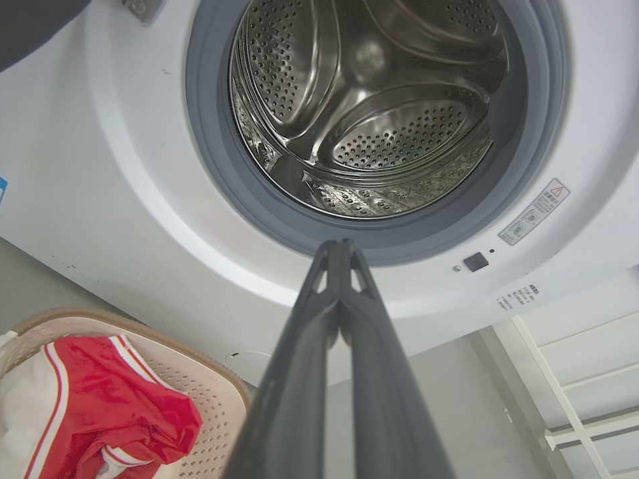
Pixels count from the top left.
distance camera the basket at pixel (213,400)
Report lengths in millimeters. 474 millimeters
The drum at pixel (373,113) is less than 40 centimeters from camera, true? no
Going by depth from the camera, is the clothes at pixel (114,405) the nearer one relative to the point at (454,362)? yes
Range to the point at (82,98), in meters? 0.312 meters
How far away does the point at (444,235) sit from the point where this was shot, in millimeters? 368 millimeters
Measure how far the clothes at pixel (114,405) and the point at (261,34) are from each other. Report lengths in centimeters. 64.3 centimeters
